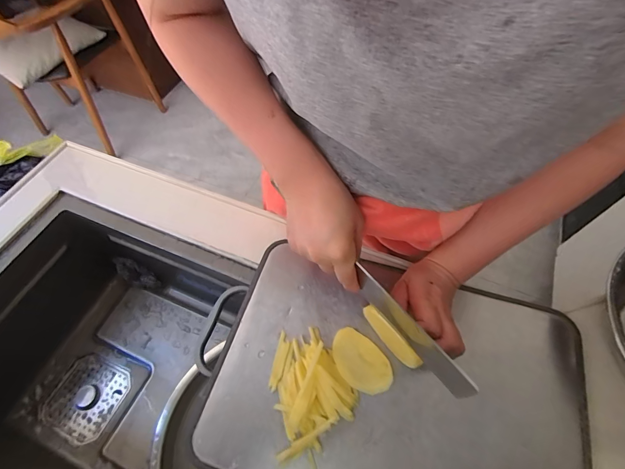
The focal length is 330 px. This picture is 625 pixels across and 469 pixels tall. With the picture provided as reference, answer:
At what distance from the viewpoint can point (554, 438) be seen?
36.0 centimetres

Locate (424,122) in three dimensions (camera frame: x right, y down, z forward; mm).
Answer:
(79, -79, 228)

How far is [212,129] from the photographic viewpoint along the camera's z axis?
67.39 inches

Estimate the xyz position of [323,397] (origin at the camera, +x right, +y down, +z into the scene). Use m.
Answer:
(0.013, 0.185, 0.371)

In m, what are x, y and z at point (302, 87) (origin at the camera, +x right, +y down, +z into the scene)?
(-0.008, -0.111, 0.246)

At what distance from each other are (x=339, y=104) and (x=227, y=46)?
0.149m

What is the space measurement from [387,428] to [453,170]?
0.289 metres

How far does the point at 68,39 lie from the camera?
131.3 centimetres

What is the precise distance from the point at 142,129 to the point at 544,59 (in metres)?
1.980

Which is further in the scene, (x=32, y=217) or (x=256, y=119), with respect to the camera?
(x=32, y=217)

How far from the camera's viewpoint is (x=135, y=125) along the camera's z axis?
5.852 ft

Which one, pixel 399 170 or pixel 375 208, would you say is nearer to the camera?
pixel 399 170

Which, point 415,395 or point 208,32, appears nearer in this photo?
point 208,32

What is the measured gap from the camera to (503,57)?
17.4 cm

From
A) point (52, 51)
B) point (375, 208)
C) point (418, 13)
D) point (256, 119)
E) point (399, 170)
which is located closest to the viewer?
point (418, 13)

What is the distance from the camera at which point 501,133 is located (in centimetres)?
22.4

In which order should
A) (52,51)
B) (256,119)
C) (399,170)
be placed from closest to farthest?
(399,170)
(256,119)
(52,51)

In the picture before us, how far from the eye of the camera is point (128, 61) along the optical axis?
188.4 centimetres

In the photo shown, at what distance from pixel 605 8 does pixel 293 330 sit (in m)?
0.397

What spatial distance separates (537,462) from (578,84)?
1.263 ft

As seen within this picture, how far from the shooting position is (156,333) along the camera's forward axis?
66.1 cm

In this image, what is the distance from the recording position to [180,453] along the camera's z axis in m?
0.495

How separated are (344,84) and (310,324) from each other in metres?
0.308
